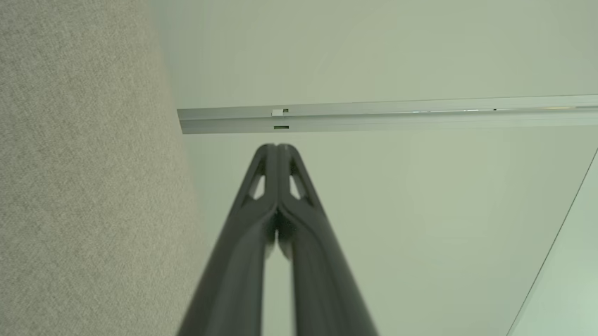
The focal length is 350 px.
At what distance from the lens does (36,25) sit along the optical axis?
0.556 ft

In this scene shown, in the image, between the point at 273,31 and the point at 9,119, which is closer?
the point at 9,119

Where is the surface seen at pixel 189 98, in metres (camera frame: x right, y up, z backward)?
(-0.243, 0.156, -0.728)

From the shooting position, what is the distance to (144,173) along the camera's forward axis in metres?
0.312

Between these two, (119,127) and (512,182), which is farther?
(512,182)

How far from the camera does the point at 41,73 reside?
6.90 inches

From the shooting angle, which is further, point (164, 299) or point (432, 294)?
point (432, 294)

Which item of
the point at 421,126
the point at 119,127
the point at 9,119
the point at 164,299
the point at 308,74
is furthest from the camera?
the point at 421,126

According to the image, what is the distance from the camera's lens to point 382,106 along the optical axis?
0.740m

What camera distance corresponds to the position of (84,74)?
21.4cm

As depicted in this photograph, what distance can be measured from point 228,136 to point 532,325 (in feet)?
3.635

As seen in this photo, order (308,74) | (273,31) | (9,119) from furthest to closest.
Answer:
(308,74)
(273,31)
(9,119)

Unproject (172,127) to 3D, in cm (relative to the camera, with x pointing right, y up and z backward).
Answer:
(-15.3, 5.0, -39.8)

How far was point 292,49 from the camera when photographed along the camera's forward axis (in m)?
0.671

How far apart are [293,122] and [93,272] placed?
0.585 meters

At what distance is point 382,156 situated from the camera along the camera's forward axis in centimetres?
82.5

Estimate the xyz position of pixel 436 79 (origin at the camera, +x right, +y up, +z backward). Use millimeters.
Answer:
(277, 180, -707)

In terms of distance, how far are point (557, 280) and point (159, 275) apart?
1.122 metres

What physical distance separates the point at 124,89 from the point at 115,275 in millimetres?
152

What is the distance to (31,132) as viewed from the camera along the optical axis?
17.0 centimetres

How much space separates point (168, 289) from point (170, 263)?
2.7 cm

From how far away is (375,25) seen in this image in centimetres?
64.3

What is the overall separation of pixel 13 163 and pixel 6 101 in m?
0.032
